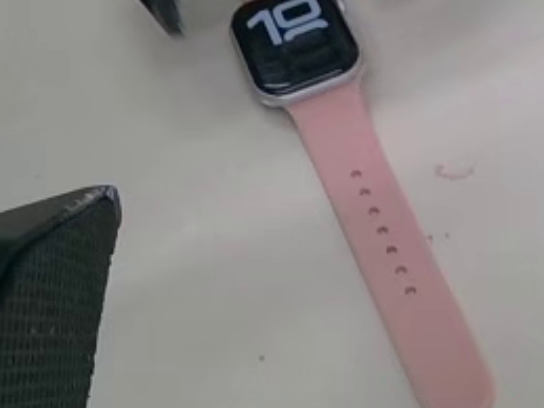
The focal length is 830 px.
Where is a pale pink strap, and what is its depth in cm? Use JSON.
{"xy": [410, 291], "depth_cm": 23.6}
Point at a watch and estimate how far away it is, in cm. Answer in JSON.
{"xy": [295, 38], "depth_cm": 25.2}
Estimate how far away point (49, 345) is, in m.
0.078
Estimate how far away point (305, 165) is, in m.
0.255
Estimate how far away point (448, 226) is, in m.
0.244
